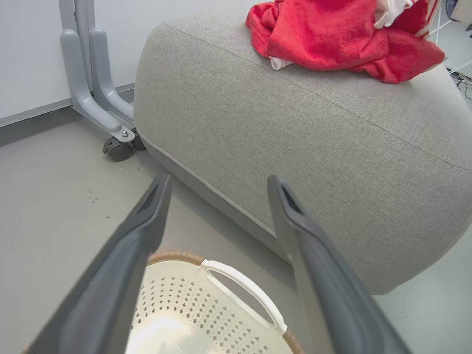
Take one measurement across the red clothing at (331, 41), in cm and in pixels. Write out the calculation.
True span ~ 22.6 cm
Opposite edges: (251, 41), (429, 41)
Apparent span = 429 - 251 = 178 px
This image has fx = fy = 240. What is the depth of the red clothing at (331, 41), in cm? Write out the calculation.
Distance = focal length * true span / apparent span = 240 * 22.6 / 178 = 30.5 cm
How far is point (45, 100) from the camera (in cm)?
56.3
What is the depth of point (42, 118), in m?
0.660
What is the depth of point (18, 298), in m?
0.359
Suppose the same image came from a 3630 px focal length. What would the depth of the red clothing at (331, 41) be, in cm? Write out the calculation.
Distance = focal length * true span / apparent span = 3630 * 22.6 / 178 = 460.9 cm
